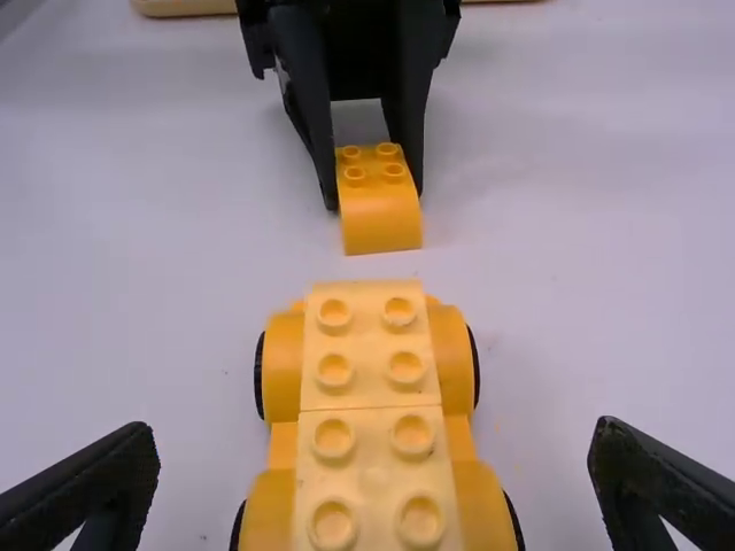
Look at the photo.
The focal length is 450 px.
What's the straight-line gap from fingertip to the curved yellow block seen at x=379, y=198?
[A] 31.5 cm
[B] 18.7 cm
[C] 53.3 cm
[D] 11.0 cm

[D]

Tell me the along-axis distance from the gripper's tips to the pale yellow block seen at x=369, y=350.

2.1 cm

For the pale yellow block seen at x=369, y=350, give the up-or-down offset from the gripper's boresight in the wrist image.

Up: 1.0 cm

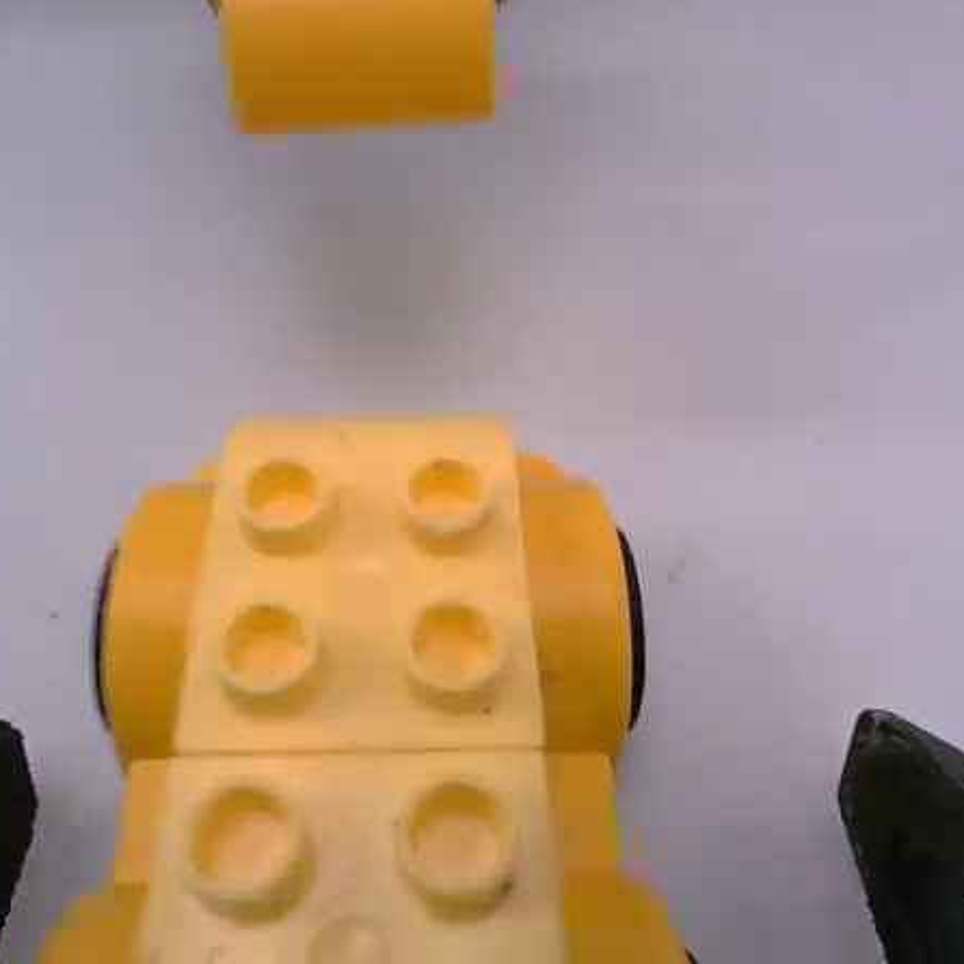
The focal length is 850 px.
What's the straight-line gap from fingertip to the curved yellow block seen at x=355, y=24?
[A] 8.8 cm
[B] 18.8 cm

[A]

